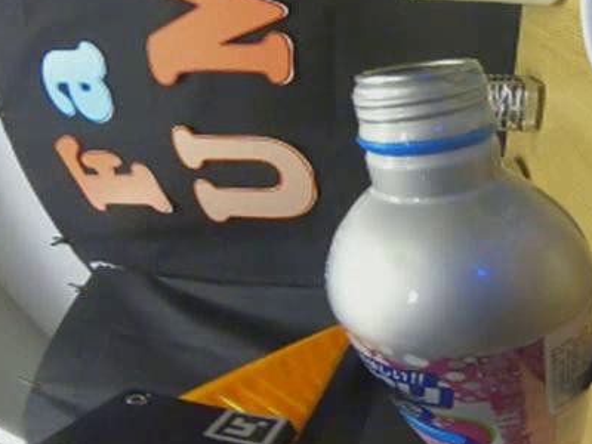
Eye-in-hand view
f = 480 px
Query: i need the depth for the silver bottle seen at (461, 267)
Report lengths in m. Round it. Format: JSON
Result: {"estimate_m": 0.09}
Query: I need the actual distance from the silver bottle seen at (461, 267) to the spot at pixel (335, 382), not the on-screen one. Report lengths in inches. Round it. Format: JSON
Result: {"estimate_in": 2}
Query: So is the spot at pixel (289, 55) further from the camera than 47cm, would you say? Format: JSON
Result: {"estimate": true}
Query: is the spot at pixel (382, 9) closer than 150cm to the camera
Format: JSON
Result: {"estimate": true}
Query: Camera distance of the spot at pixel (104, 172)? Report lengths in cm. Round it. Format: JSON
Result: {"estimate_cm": 110}
